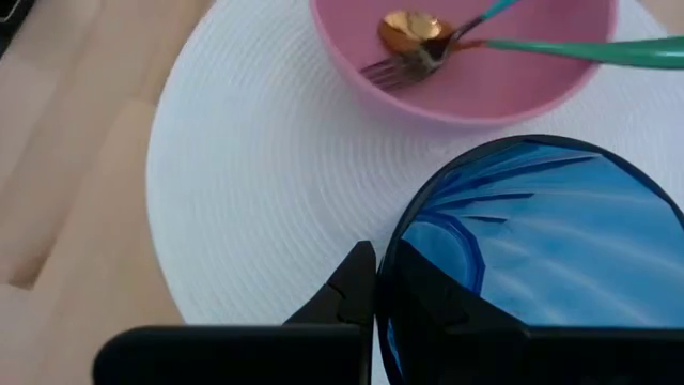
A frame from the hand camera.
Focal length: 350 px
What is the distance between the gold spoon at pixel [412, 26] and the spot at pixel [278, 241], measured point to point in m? 0.159 metres.
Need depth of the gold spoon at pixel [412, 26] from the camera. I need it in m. 0.220 metres.
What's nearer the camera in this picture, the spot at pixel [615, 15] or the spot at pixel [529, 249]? The spot at pixel [529, 249].
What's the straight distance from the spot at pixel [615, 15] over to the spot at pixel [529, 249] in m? 0.126 metres.
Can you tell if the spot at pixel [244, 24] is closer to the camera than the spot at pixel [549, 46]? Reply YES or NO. NO.
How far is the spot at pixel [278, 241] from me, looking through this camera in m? 0.207 metres.
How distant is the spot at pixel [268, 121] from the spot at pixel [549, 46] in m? 0.161 metres.
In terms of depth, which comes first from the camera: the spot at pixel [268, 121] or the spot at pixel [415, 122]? The spot at pixel [415, 122].
